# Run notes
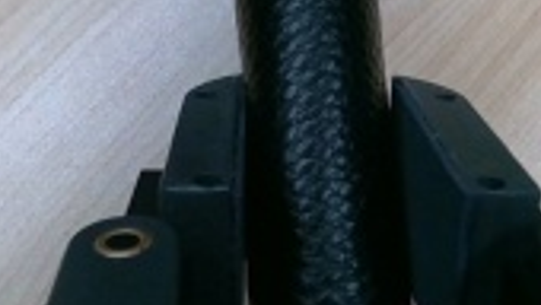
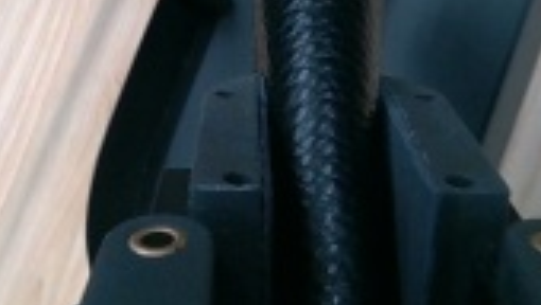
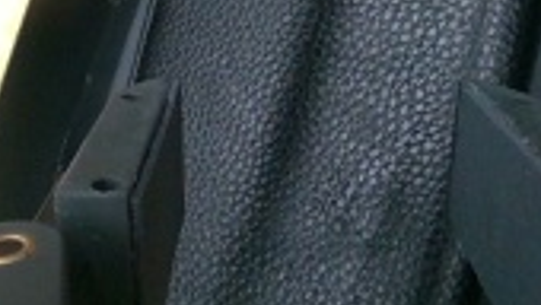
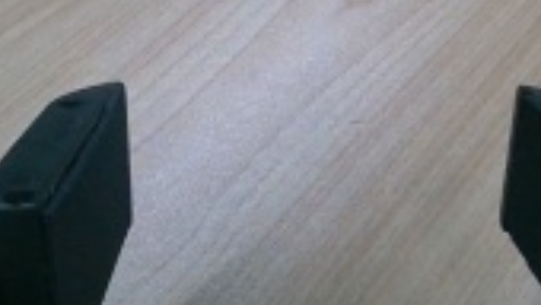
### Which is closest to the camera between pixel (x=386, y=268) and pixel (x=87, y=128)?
Pixel (x=87, y=128) sits closer.

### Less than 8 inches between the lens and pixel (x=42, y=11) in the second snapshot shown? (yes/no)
No.

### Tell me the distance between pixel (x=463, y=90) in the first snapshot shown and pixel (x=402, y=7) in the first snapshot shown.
~1.1 inches

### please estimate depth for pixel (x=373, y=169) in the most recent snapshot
Approximately 5.4 inches.

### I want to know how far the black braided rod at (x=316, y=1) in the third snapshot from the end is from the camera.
4.2 inches, roughly.

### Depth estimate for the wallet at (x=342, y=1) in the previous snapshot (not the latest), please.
Depth: 6.0 inches.

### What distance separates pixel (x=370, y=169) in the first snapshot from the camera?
Close to 3.8 inches.

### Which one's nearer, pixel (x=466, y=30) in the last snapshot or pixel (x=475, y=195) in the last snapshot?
Pixel (x=475, y=195) in the last snapshot is in front.

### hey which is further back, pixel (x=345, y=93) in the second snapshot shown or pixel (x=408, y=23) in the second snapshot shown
Pixel (x=408, y=23) in the second snapshot shown, I'd say.

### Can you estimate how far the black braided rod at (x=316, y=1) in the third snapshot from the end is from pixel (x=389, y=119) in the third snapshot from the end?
The distance is about 0.9 inches.

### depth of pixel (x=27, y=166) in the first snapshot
7.1 inches.

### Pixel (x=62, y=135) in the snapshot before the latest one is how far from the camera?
Looks like 7.6 inches.

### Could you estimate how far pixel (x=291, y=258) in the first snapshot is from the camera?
It's 3.6 inches away.

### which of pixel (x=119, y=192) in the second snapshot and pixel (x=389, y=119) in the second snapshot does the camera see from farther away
Looks like pixel (x=119, y=192) in the second snapshot.

